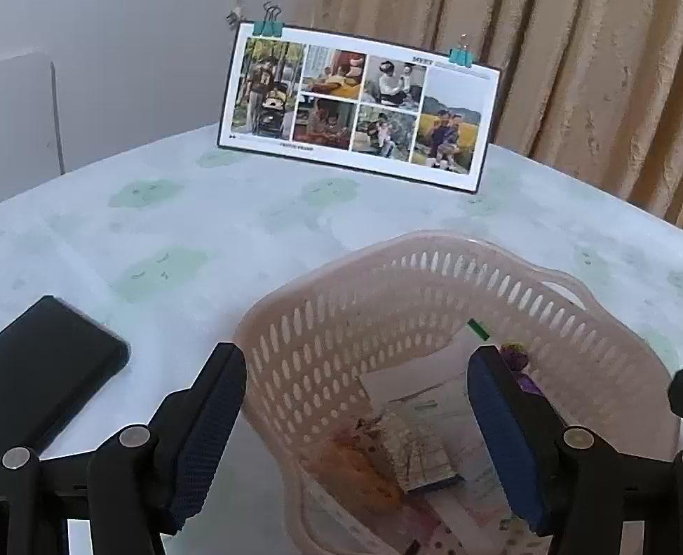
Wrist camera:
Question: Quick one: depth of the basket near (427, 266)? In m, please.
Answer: Roughly 0.223m from the viewpoint.

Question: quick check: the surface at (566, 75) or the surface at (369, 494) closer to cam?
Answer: Pretty sure it's the surface at (369, 494).

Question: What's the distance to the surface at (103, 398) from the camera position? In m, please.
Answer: Close to 0.187m.

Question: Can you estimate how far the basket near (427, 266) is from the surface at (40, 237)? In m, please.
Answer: Straight line: 0.279m.

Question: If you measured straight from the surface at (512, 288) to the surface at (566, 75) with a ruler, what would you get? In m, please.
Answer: My estimate is 0.749m.

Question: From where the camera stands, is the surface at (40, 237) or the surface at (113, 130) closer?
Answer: The surface at (40, 237) is nearer the lens.

